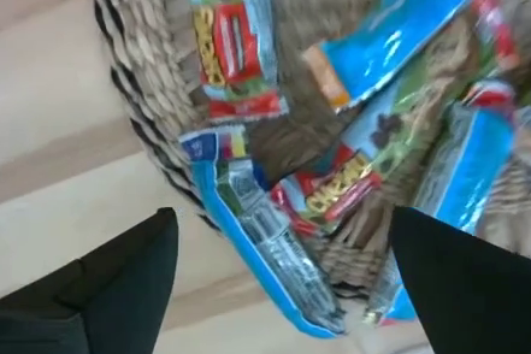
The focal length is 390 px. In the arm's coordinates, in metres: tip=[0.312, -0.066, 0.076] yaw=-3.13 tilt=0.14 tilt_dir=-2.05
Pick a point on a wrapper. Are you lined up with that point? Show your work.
Wrapper: pixel (253, 223)
Where the gripper would land: (267, 156)
Gap right in the picture ≈ -0.009 m
Gap up in the picture ≈ -0.024 m
Picture right, in the arm's axes = (cos(yaw), sin(yaw)) = (cos(-3.13), sin(-3.13)) = (-1.000, -0.012)
Picture up, in the arm's axes = (-sin(yaw), cos(yaw)) = (0.012, -1.000)
Move = gap right × picture right + gap up × picture up = -0.009 × (-1.000, -0.012) + (-0.024) × (0.012, -1.000) = (0.009, 0.024) m
Target = tip + move = (0.312, -0.066) + (0.009, 0.024) = (0.321, -0.042) m
Length of the move = √(0.009² + 0.024²) = 0.026 m
Lined up (within 0.02 m)? 0.026 ≥ 0.02, so no
